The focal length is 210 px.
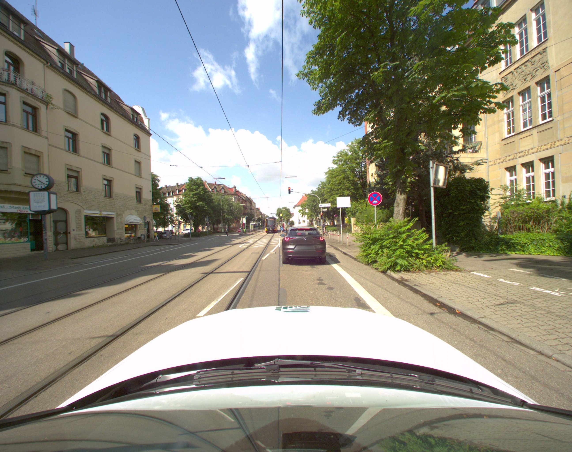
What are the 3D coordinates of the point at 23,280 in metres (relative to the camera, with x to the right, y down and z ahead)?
(-10.35, 2.12, 8.30)

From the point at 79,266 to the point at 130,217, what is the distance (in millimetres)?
16595

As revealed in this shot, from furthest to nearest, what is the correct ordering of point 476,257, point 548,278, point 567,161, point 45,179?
point 45,179 → point 567,161 → point 476,257 → point 548,278

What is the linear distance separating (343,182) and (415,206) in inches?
714

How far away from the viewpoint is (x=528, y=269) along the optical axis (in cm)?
573

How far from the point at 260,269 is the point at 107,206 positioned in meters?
24.0

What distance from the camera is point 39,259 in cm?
1327

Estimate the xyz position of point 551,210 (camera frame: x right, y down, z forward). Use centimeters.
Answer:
(1301, -71, 1067)

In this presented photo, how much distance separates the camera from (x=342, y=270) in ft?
24.0

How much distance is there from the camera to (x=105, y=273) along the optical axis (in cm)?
835

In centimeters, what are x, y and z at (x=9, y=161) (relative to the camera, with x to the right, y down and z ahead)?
(-1819, -406, 1387)

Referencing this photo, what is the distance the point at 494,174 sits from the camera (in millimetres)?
13723

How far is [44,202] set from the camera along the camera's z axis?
1259cm

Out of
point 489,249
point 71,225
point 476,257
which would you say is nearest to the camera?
point 476,257

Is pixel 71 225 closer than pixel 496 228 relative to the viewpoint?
No

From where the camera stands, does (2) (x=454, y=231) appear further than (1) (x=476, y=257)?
Yes

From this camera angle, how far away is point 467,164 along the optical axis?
12.7m

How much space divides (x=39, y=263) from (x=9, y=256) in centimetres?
503

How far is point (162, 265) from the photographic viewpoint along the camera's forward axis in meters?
9.53

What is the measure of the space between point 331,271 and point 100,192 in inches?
1023

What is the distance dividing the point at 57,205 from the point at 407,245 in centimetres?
1916

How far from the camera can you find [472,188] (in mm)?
8625

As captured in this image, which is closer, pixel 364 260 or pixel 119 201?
pixel 364 260
